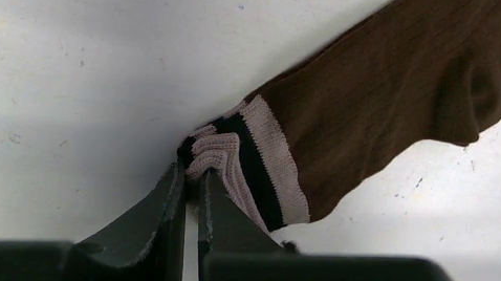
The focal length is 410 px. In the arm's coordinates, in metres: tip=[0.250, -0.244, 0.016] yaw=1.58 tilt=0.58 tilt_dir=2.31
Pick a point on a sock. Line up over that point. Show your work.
Sock: pixel (420, 70)
Where the gripper would land: (186, 162)
Offset right in the picture ≈ 0.105 m
Offset up in the picture ≈ 0.024 m
Picture right, in the arm's axes = (cos(yaw), sin(yaw)) = (cos(1.58), sin(1.58)) = (-0.009, 1.000)
Picture up, in the arm's axes = (-sin(yaw), cos(yaw)) = (-1.000, -0.009)
Move = offset right × picture right + offset up × picture up = 0.105 × (-0.009, 1.000) + 0.024 × (-1.000, -0.009) = (-0.025, 0.105) m
Target = tip + move = (0.250, -0.244) + (-0.025, 0.105) = (0.225, -0.139) m
Distance to move = √((-0.025)² + 0.105²) = 0.108 m
Lined up already (within 0.02 m)? 0.108 ≥ 0.02, so no
